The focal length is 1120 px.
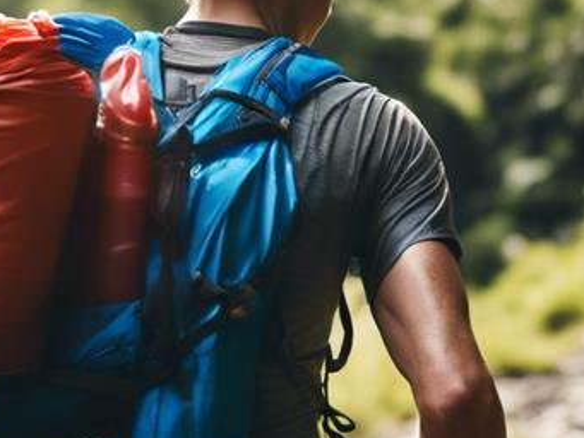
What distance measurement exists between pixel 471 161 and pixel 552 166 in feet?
2.38

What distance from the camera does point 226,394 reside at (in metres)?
1.58

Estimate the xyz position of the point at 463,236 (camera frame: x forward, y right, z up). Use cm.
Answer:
(857, 131, -14)

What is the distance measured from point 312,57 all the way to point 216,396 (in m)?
0.57

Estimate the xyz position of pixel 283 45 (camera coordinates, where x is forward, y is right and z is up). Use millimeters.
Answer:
(1781, -14, 278)

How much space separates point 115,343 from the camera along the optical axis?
5.31 ft

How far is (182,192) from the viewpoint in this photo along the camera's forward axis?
1671 millimetres

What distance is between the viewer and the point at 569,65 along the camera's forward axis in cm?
928

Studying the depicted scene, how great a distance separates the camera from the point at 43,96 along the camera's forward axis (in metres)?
1.62

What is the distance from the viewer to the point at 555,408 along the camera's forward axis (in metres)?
6.03

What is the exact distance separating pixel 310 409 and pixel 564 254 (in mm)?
6384

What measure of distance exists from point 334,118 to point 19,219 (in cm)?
51

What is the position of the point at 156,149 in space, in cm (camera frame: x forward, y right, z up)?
(170, -21, 11)

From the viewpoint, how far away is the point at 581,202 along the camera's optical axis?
8494 millimetres

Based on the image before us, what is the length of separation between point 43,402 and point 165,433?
19cm

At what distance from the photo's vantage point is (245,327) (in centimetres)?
161

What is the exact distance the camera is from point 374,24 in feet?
33.1

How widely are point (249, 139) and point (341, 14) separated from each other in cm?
847
